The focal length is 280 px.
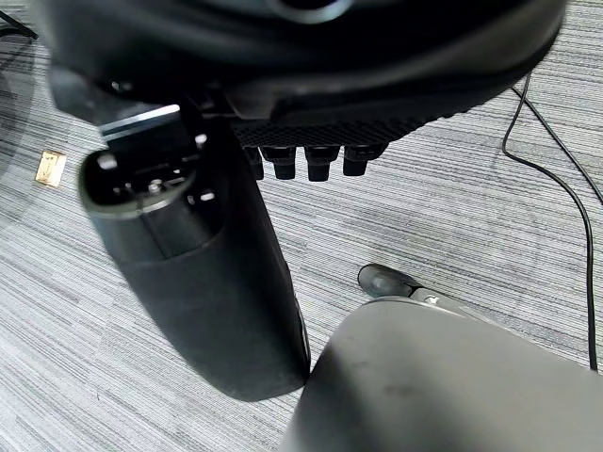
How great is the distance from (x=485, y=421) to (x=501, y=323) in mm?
578

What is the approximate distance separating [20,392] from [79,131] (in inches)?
33.66

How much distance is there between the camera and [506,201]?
1.790 ft

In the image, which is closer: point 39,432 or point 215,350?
point 215,350

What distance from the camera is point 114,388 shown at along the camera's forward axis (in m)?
0.768

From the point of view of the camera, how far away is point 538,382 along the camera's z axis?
0.094 meters

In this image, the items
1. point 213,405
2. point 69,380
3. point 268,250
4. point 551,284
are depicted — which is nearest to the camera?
point 268,250

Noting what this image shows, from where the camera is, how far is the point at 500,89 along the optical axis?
61 millimetres

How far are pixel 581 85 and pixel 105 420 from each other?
134.8 cm

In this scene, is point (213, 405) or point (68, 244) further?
point (68, 244)

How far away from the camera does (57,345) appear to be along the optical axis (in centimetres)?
84.7

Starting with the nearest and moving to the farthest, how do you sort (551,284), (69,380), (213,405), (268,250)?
(268,250)
(551,284)
(213,405)
(69,380)

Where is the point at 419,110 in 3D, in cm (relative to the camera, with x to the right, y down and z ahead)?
(2.7, -2.8, 6.4)

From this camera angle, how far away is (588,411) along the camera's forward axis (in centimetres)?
8.5

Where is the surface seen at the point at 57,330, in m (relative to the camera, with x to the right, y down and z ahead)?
(-0.735, 0.288, 0.852)

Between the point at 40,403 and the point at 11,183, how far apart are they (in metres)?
0.768

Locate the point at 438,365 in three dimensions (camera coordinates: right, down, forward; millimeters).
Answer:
(46, 44, 95)

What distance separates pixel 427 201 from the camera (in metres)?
0.584

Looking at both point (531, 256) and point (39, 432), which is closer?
point (531, 256)

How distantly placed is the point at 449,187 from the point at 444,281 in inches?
7.43

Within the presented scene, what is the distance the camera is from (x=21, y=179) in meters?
1.003

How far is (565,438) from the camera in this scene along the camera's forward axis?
71 mm

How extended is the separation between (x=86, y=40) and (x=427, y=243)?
0.608 meters
